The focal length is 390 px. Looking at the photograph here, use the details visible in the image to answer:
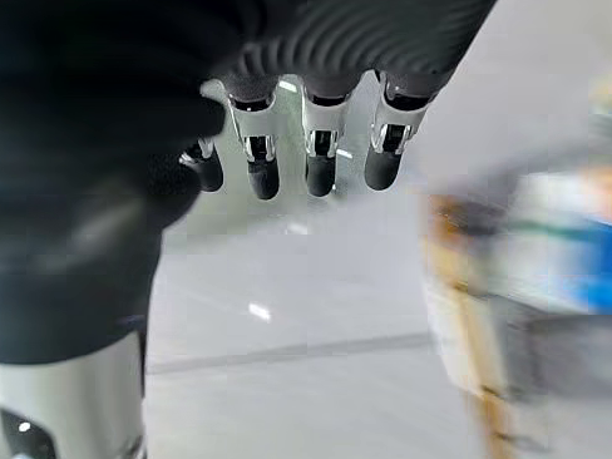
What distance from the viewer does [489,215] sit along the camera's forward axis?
42.8 cm

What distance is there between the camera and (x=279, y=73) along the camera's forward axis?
4.14 inches

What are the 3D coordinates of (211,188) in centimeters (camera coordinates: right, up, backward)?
(-4.2, 1.8, -17.4)

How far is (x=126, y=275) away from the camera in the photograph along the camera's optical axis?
6.2 cm

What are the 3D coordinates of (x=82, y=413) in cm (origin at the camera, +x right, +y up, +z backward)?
(-4.0, -3.2, -6.5)

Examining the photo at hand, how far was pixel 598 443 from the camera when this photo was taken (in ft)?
1.681

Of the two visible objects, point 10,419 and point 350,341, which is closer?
point 10,419

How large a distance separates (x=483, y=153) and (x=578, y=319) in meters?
0.222

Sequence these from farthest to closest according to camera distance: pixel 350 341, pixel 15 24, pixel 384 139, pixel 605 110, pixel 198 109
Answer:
pixel 350 341
pixel 605 110
pixel 384 139
pixel 198 109
pixel 15 24

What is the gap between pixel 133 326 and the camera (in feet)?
0.224

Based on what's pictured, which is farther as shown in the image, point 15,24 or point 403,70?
point 403,70

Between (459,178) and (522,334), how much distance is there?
21.3 cm

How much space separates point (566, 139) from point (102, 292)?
0.428 meters

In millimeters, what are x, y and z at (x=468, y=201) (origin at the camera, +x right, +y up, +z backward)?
(172, 29, -435)

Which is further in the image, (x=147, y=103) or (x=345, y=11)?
(x=345, y=11)

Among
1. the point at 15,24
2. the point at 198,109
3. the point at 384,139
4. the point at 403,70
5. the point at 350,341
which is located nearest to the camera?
the point at 15,24

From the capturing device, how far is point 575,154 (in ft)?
1.261

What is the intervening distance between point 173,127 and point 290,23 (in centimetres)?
3.1

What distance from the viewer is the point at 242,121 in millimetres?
147

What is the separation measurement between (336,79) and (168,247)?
1.833 feet

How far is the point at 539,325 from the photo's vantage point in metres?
0.469

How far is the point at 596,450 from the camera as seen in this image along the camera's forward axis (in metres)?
0.518
